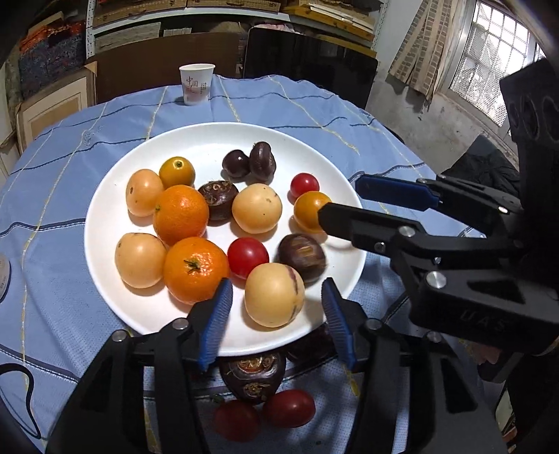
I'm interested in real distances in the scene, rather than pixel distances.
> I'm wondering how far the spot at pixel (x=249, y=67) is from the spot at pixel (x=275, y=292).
127.9 centimeters
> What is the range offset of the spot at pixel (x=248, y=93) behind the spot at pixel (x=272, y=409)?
34.3 centimeters
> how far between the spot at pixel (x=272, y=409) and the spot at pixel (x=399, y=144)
49.3 centimeters
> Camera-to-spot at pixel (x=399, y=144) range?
38.5 centimeters
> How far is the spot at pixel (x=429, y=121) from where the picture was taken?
104.2 centimeters
